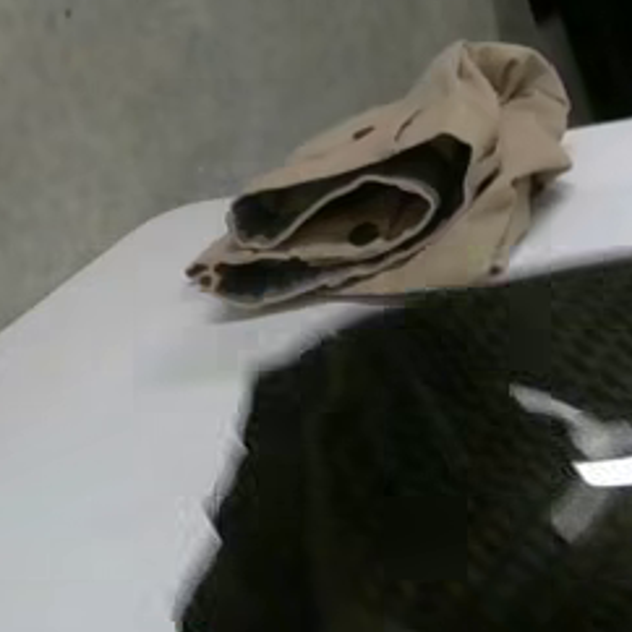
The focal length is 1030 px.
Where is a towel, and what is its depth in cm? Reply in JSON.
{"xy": [408, 197], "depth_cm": 60.9}
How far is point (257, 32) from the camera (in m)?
1.194
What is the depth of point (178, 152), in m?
1.061
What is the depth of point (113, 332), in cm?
74.0
